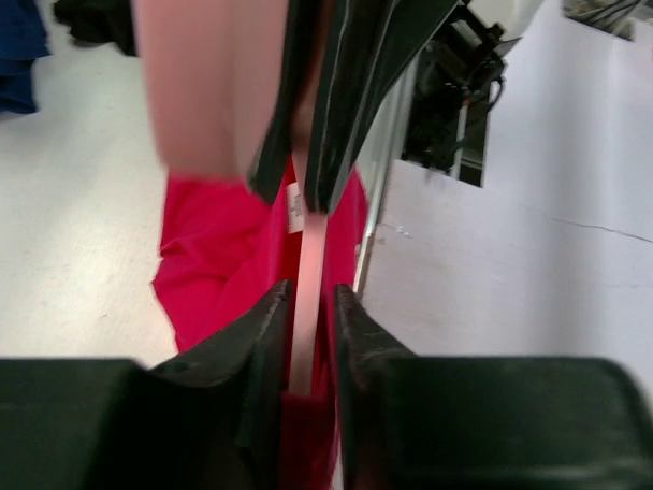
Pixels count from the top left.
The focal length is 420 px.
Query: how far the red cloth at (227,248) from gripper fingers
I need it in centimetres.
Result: approx 30.4 cm
